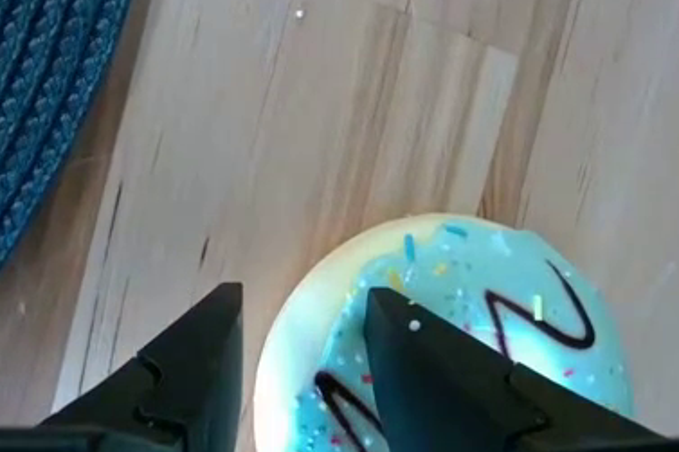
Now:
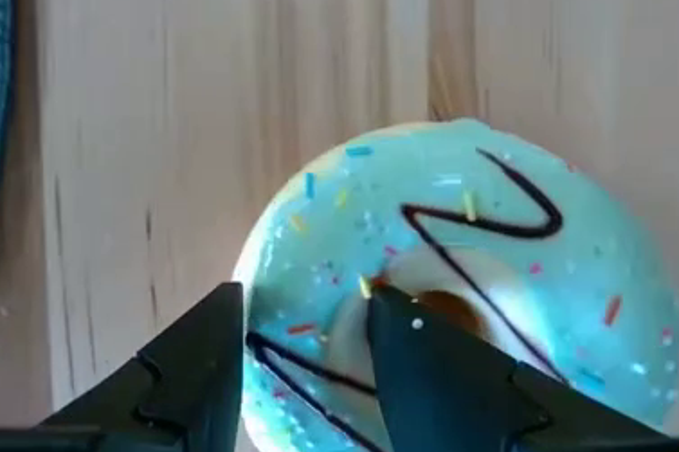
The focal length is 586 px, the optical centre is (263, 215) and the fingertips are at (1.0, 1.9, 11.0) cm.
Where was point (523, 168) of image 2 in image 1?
[575, 286]
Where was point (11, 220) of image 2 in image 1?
[63, 206]
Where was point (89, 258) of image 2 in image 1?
[134, 270]
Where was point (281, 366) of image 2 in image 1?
[346, 412]
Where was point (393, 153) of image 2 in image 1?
[484, 242]
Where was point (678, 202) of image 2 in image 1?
[638, 330]
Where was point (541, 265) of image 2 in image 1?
[573, 371]
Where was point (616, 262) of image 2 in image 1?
[620, 382]
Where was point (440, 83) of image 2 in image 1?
[494, 183]
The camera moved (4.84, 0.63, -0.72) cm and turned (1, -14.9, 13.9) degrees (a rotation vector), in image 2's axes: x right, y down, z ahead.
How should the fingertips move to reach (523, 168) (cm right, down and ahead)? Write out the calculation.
Match in image 1: (575, 286)
Lens distortion: small
Corrected for the turn = (575, 286) rotated by (-1, 14.9, -13.9) degrees = (819, 198)
Parallax in x = 819 - 523 = 296 px
Pixels from centre = 819 - 263 = 556 px
Depth = (focal length * move right - pixels from centre * move ahead) / parallax = (586 * 4.84 - 556 * (-0.72)) / 296 = (2836.24 - (-400.32)) / 296 = 3236.56 / 296 = 10.9 cm
Right of the camera = (x - centre x) * depth / focal length = (523 - 263) * 10.9 / 586 = 4.8 cm
Down from the camera = (y - centre y) * depth / focal length = (168 - 215) * 10.9 / 586 = -0.9 cm
Offset = (right, down, depth) - fingertips = (4.8, -0.9, 10.9) - (1.0, 1.9, 11.0) = (3.8, -2.8, -0.1) cm
Between the fingers? no
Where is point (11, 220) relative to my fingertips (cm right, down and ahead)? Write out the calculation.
Match in image 1: (63, 206)
Lens distortion: small
Corrected for the turn = (63, 206) rotated by (-1, 14.9, -13.9) degrees = (226, 244)
Parallax in x = 226 - 11 = 215 px
Pixels from centre = 226 - 263 = -37 px
Depth = (focal length * move right - pixels from centre * move ahead) / parallax = (586 * 4.84 - (-37) * (-0.72)) / 215 = (2836.24 - 26.64) / 215 = 2809.6 / 215 = 13.1 cm
Right of the camera = (x - centre x) * depth / focal length = (11 - 263) * 13.1 / 586 = -5.6 cm
Down from the camera = (y - centre y) * depth / focal length = (220 - 215) * 13.1 / 586 = 0.1 cm
Offset = (right, down, depth) - fingertips = (-5.6, 0.1, 13.1) - (1.0, 1.9, 11.0) = (-6.6, -1.8, 2.1) cm
Between the fingers? no
